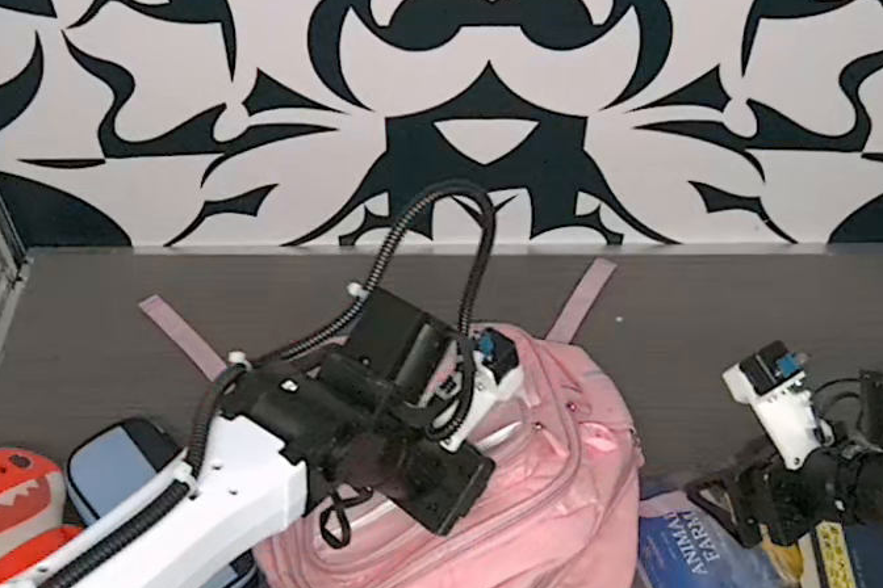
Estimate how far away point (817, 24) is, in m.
1.05
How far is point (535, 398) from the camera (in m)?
0.96
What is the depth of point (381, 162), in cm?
119.3
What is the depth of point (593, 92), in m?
1.12
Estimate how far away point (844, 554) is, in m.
0.94
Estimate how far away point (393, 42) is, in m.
1.08
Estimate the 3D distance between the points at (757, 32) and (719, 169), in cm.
18.3
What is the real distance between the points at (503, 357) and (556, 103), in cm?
49.5
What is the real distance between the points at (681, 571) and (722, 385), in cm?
24.7
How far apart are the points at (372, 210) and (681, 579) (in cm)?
58.5
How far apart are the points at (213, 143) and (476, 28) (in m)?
0.34
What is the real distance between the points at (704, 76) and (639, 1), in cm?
13.0
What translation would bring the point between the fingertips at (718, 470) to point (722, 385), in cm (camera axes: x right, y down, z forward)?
-1.6, -7.6, -6.9
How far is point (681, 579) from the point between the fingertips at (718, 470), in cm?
14.3
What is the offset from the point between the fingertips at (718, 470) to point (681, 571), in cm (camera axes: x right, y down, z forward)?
-0.9, 10.8, 9.4
